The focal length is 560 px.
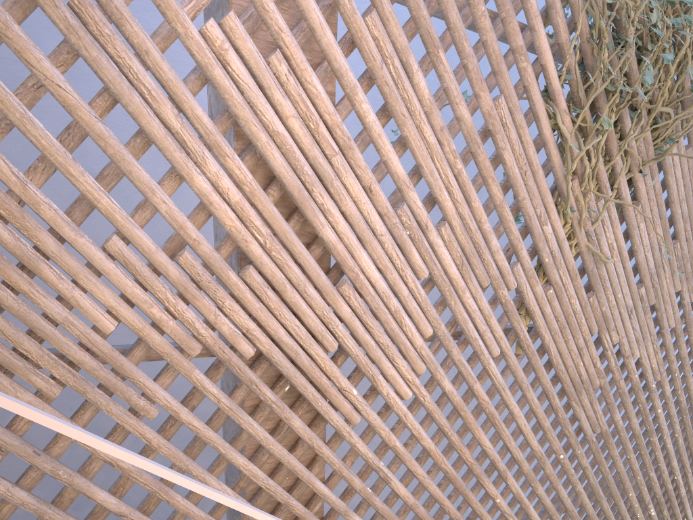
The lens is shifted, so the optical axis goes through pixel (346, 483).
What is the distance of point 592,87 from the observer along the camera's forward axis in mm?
1539

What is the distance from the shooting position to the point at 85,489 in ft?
3.64

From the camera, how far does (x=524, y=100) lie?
3077 mm

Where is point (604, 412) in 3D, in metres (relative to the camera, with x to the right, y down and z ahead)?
(1.06, -0.30, 2.30)

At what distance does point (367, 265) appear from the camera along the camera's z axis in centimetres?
132

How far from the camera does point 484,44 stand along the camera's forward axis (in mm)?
1324

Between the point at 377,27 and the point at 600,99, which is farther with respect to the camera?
the point at 600,99

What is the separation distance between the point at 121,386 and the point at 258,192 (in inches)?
18.7

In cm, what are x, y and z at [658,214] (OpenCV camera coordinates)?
(108, -94, 193)

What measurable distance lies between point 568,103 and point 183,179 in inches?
44.5

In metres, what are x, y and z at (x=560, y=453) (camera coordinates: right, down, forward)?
(0.80, -0.12, 2.09)

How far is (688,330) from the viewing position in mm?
2378

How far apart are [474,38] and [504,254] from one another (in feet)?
6.40

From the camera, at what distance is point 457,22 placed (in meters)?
1.25

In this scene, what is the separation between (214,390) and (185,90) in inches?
21.2

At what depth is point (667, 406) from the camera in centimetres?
250

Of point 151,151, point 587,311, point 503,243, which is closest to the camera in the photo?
point 587,311

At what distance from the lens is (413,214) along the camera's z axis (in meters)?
1.37

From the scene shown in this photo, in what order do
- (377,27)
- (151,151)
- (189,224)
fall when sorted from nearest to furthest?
(189,224) → (377,27) → (151,151)

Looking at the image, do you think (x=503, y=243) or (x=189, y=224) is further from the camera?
(x=503, y=243)

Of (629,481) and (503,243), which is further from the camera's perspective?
(503,243)

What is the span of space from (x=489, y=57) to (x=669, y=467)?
2204mm

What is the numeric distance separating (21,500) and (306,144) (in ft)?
2.96
